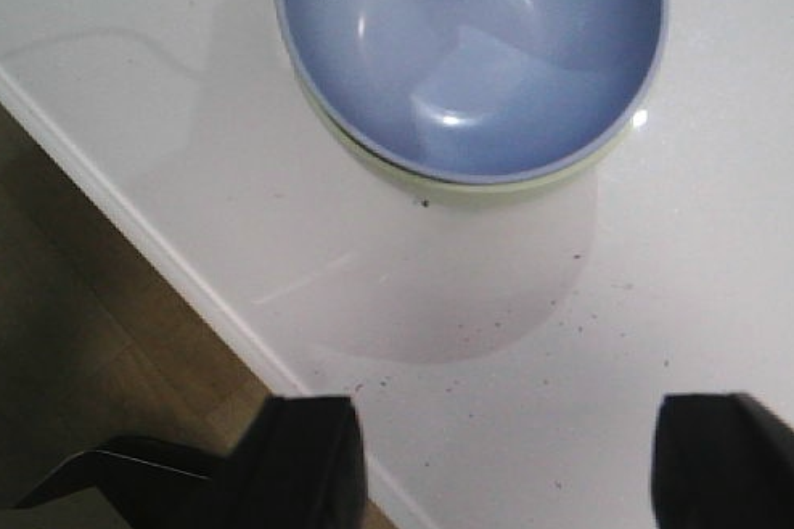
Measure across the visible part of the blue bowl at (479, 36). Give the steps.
Actual size ≈ 13.1 cm
Opposite edges: (282, 29), (663, 29)
Apparent size = 663 − 282 = 381 px
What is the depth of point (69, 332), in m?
1.00
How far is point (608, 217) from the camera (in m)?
0.32
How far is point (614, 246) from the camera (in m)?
0.32
